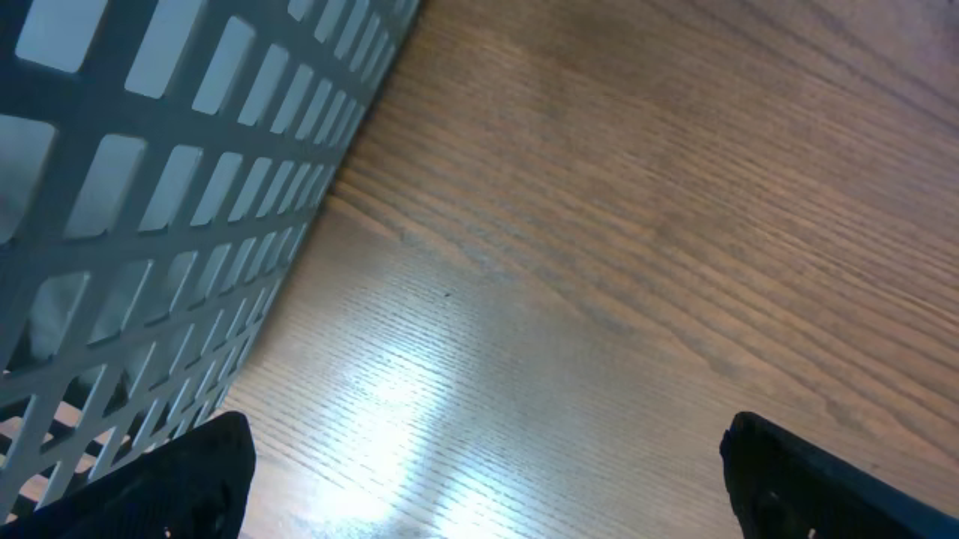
(1) To point the jaws dead-on at the grey basket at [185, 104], how much should they move horizontally and vertically in the gripper's frame in mm? Answer in a sentence.
Solution: To face the grey basket head-on, the hand should translate 76 mm to the left and 56 mm up.
(2) What is the depth gap between the gripper fingertips and the grey basket, along the approach direction only in mm? Answer in a sentence.
Solution: The fingertips would draw even with the grey basket after a forward move of 60 mm.
